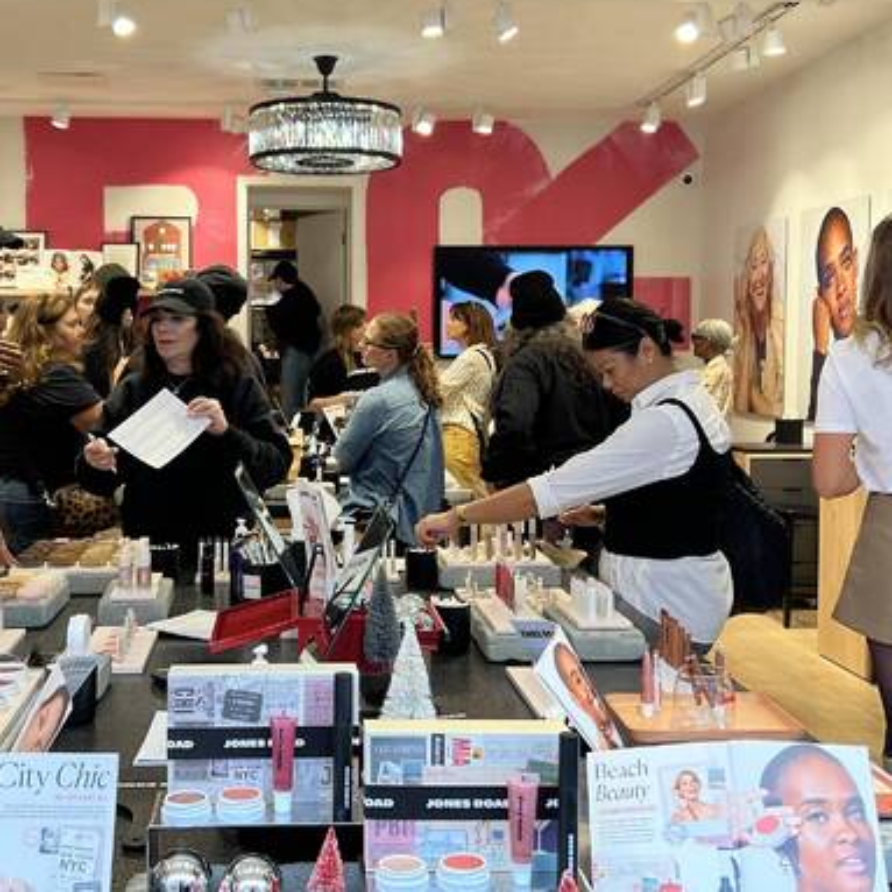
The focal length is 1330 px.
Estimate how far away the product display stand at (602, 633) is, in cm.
224.6
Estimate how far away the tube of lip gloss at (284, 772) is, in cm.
137.4
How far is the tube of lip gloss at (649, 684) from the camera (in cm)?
175.7
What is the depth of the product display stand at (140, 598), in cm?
260.5
